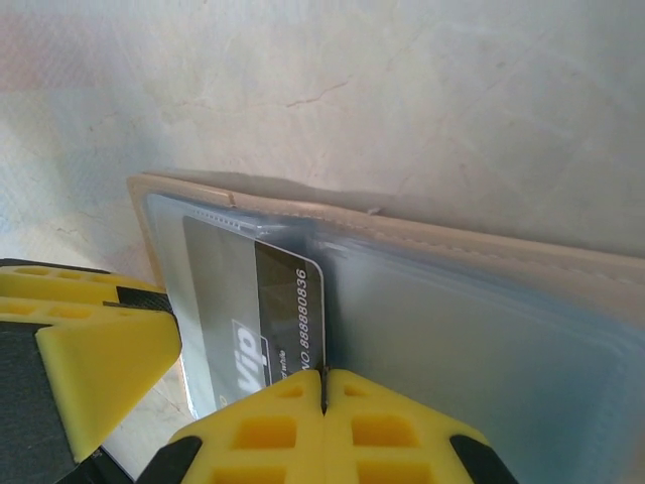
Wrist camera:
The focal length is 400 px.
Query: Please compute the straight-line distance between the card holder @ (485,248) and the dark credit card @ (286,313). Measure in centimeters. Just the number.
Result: 5.1
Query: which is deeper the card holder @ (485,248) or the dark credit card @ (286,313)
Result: dark credit card
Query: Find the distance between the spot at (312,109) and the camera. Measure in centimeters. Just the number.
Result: 8.5
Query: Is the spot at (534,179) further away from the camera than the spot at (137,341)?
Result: no
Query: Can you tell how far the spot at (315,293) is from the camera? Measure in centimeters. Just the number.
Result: 9.3
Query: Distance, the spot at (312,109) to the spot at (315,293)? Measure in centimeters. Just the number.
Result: 4.1
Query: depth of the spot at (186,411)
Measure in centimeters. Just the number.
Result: 19.5
